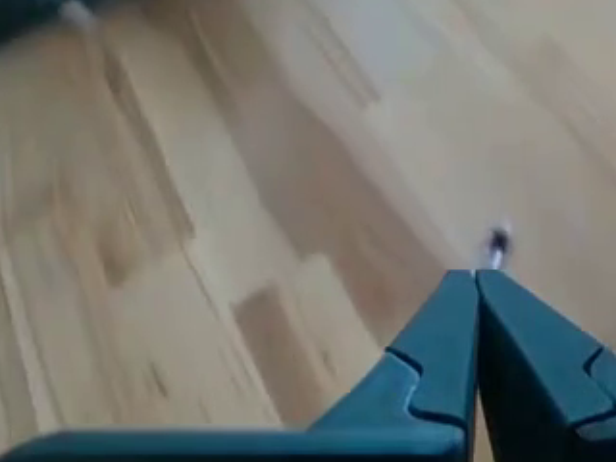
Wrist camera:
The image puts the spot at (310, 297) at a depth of 25.1 cm.
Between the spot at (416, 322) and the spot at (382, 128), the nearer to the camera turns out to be the spot at (416, 322).
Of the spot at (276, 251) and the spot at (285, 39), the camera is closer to the spot at (276, 251).
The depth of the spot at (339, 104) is 28.1 cm.
